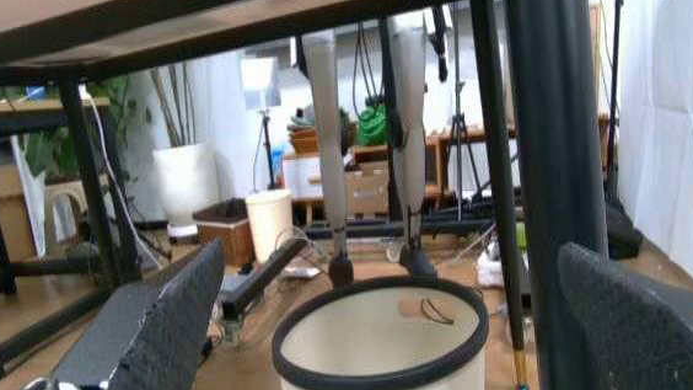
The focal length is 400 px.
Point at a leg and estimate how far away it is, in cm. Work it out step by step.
Position in the image: (546, 0)
Opposite edges: (527, 232), (604, 225)
Size in the image = √((604 - 527)² + (232 - 225)²) = 77 px
Real size ≈ 4.5 cm
Distance = focal length · real size / size in the image = 400 · 4.5 / 77 = 23.4 cm
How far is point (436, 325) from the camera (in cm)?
49.3
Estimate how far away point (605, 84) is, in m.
1.91
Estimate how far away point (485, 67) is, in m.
0.83
